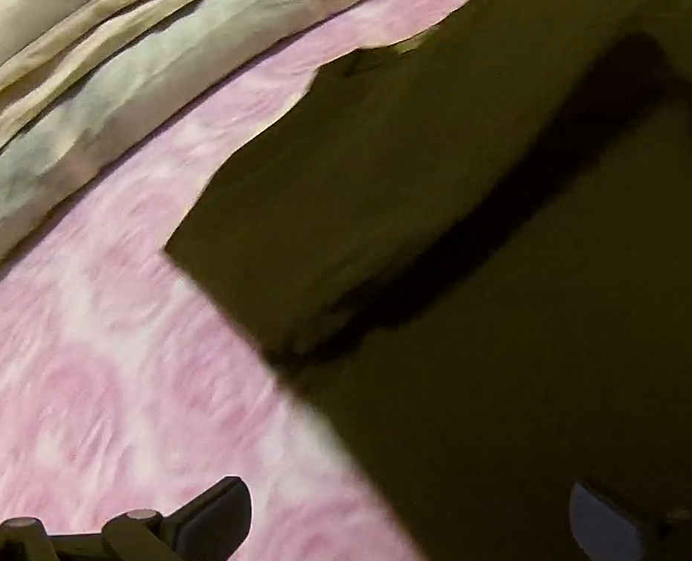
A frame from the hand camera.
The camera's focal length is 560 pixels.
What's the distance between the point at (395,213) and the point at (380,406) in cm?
12.7
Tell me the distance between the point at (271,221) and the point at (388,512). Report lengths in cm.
21.2
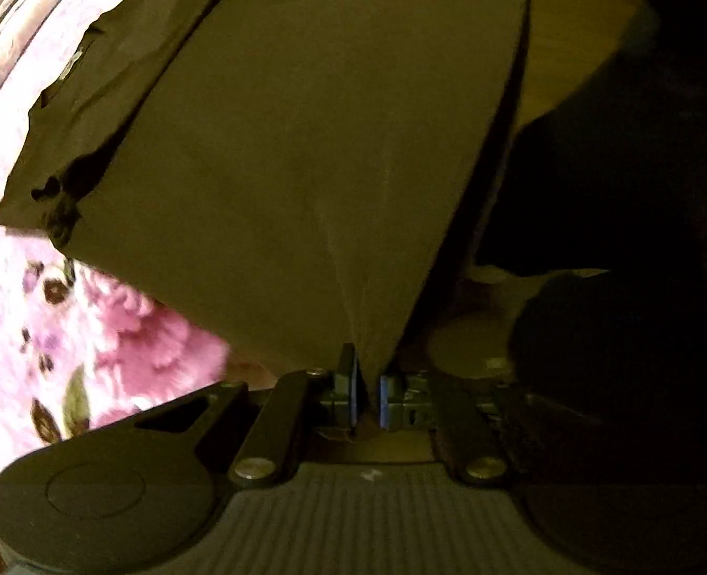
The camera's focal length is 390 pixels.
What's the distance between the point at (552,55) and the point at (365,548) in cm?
130.1
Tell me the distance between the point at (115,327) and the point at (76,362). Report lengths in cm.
6.7
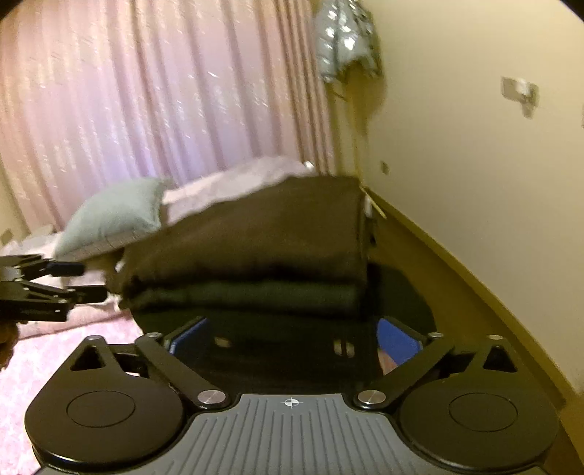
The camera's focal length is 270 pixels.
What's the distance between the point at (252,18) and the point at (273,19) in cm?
13.7
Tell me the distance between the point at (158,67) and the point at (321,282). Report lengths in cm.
182.0
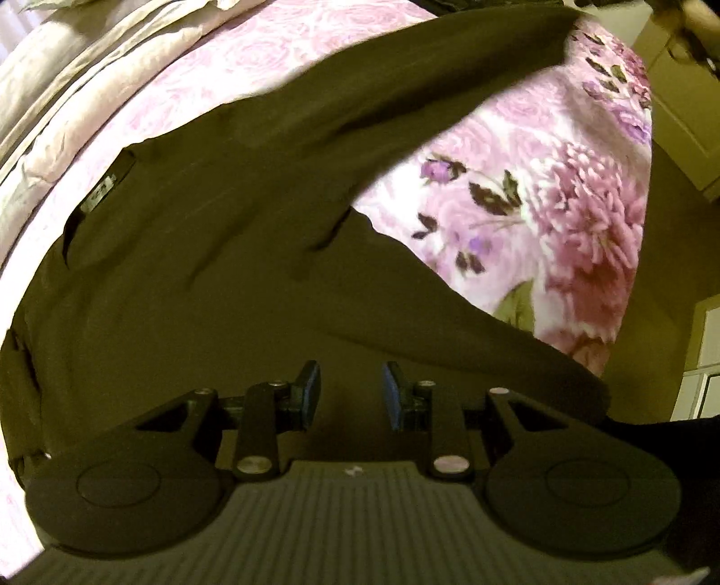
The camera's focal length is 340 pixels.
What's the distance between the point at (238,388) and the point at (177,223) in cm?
18.1
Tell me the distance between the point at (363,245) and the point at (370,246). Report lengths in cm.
0.6
